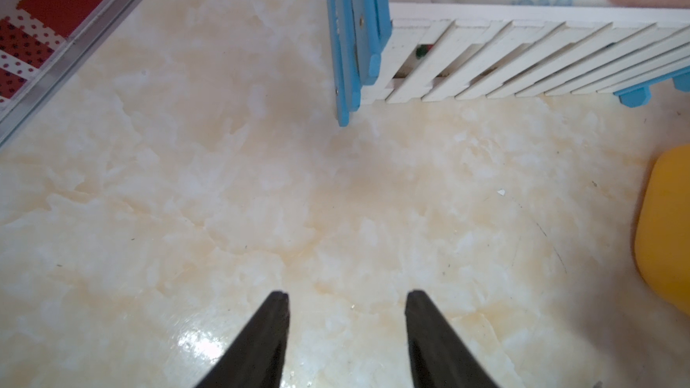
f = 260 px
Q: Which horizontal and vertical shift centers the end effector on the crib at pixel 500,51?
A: Right by 3.6 inches and up by 2.8 inches.
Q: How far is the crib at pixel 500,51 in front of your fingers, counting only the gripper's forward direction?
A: Roughly 4.1 inches.
